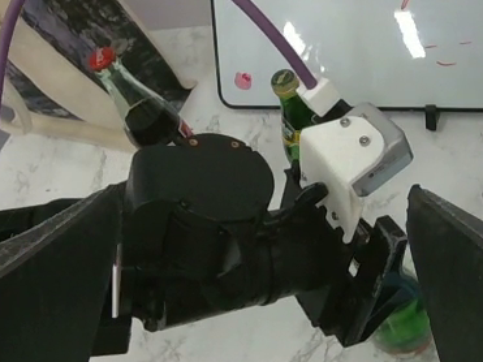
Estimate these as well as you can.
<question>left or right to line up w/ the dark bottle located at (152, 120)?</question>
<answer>Left.</answer>
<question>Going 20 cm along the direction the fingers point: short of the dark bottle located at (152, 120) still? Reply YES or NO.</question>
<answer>YES.</answer>
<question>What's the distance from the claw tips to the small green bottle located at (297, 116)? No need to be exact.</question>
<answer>0.40 m.</answer>
